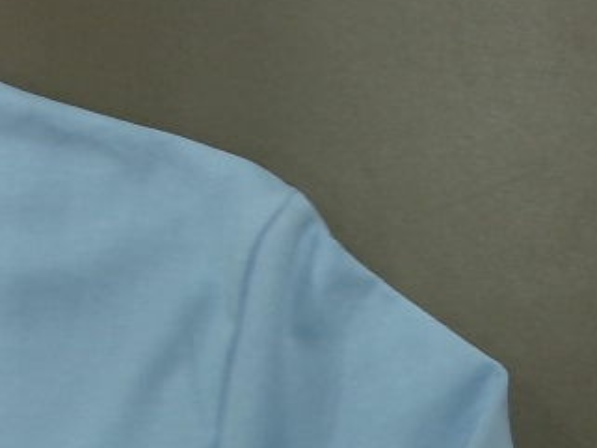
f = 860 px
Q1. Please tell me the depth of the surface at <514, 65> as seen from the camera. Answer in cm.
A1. I'd estimate 29.8 cm.

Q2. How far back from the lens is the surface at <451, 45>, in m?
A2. 0.303 m from the camera.

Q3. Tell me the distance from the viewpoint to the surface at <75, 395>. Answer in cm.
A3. Roughly 26.7 cm from the viewpoint.

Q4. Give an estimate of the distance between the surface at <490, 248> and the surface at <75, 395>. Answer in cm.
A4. Close to 13.8 cm.

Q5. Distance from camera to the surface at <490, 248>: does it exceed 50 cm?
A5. no

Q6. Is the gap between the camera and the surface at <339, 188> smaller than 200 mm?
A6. no

